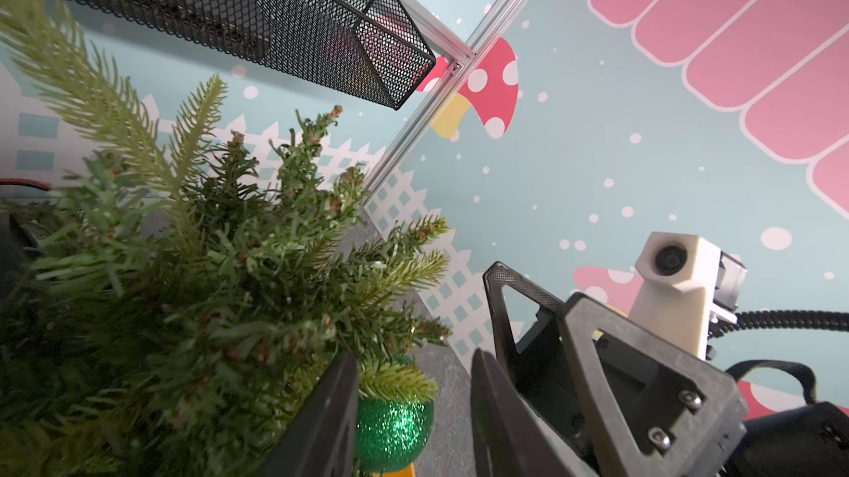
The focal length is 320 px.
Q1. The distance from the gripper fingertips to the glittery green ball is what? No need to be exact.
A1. Approximately 3 in

